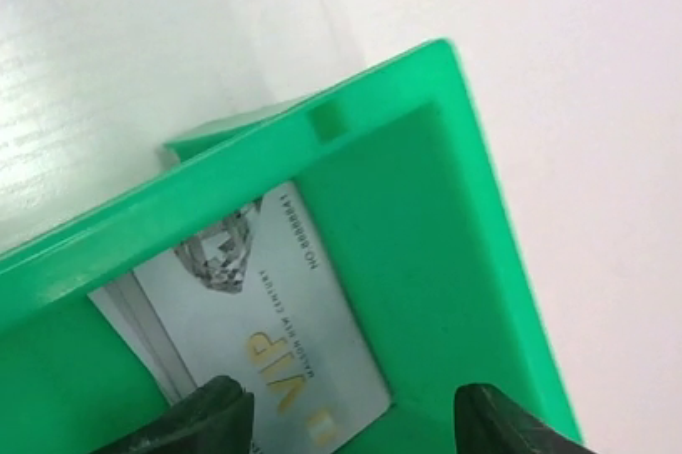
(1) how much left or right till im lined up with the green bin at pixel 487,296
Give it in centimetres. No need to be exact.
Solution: 3 cm right.
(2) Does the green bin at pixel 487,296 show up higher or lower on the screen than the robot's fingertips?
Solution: Higher.
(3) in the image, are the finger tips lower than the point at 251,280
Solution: Yes.
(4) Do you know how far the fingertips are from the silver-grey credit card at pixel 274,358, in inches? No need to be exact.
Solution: About 2 in.
